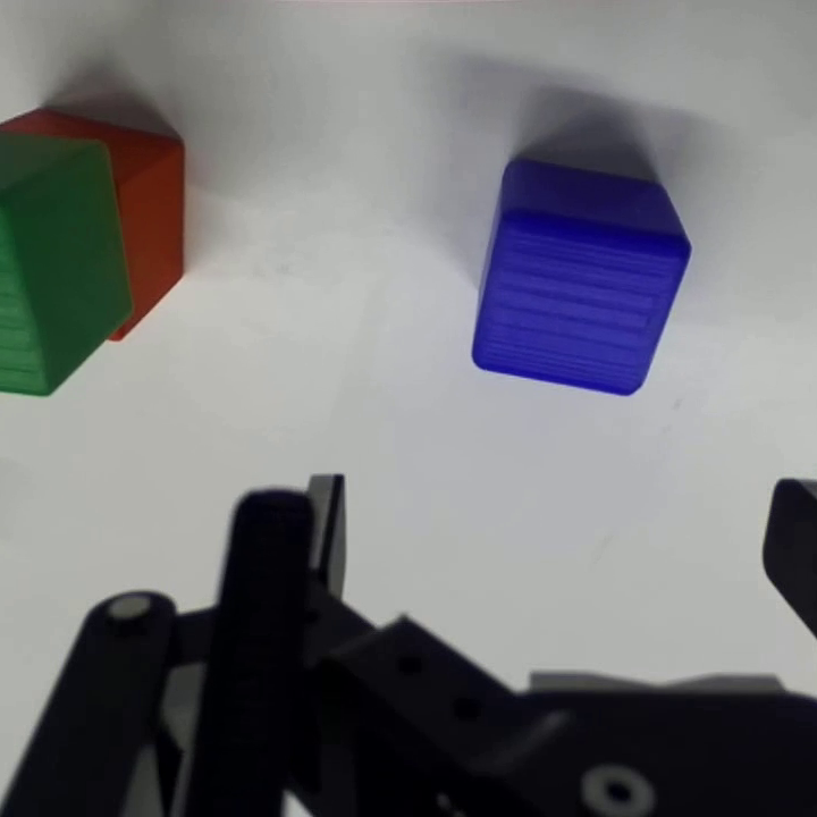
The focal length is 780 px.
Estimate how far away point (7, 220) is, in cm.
16.3
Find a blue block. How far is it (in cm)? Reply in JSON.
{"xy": [591, 247], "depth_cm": 20.1}
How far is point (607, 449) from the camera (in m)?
0.295
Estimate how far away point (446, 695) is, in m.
0.086
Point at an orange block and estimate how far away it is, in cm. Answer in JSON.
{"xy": [148, 154], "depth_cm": 23.6}
